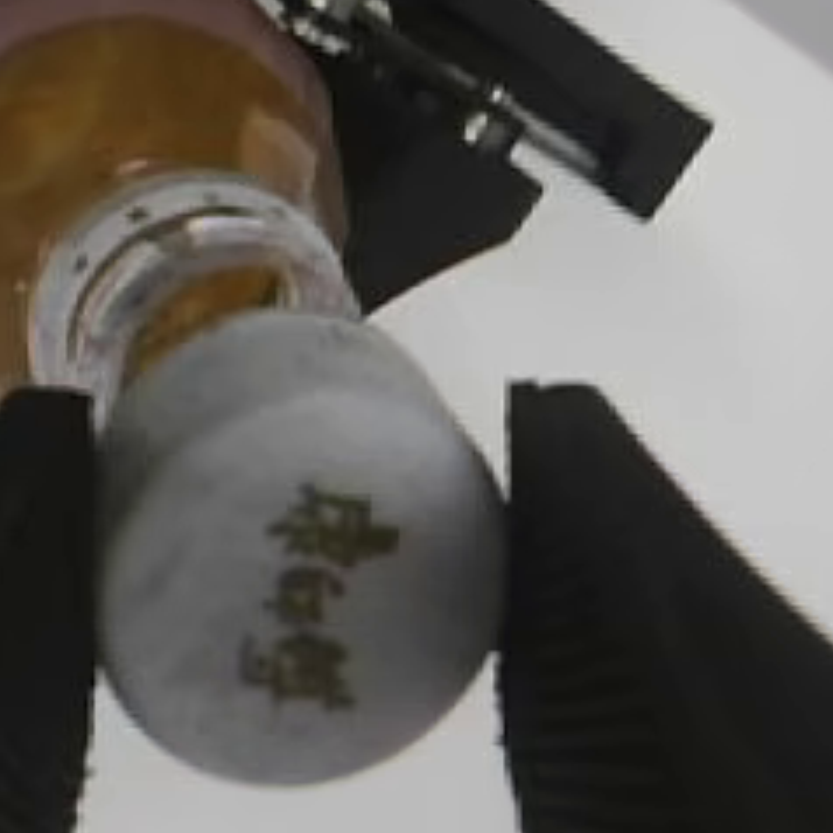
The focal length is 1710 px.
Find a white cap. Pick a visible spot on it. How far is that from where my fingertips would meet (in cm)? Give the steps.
Where the fingertips would meet: pixel (307, 527), depth ~ 12.1 cm
White cap: pixel (302, 530), depth ~ 11.4 cm
Forward = object depth - fingertip depth = 11.4 - 12.1 = -0.7 cm
Right of the fingertips ~ 0.0 cm
Down from the fingertips ~ -0.1 cm
Total distance = sqrt(forward**2 + right**2 + down**2) = sqrt((-0.7)**2 + 0.0**2 + (-0.1)**2) = 0.7 cm
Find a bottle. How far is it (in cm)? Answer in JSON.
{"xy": [71, 187], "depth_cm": 17.7}
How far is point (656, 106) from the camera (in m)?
0.249
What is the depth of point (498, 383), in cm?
41.6
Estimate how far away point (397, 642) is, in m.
0.116
